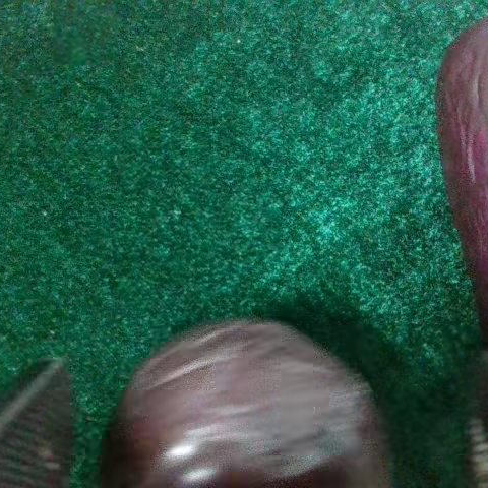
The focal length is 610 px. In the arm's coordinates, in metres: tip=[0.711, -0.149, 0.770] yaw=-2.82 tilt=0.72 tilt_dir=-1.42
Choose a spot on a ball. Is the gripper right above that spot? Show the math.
Ball: pixel (248, 391)
Going straight down, the gripper lands at: (270, 398)
Gap right in the image ≈ -0.005 m
Gap up in the image ≈ 0.001 m
Image right, in the arm's axes = (cos(yaw), sin(yaw)) = (cos(-2.82), sin(-2.82)) = (-0.949, -0.316)
Image up, in the arm's axes = (-sin(yaw), cos(yaw)) = (0.316, -0.949)
Move = gap right × image right + gap up × image up = -0.005 × (-0.949, -0.316) + 0.001 × (0.316, -0.949) = (0.005, 0.001) m
New position = tip + move = (0.711, -0.149) + (0.005, 0.001) = (0.716, -0.148) m
Length of the move = √(0.005² + 0.001²) = 0.005 m
Lined up (within 0.02 m)? 0.005 < 0.02, so yes
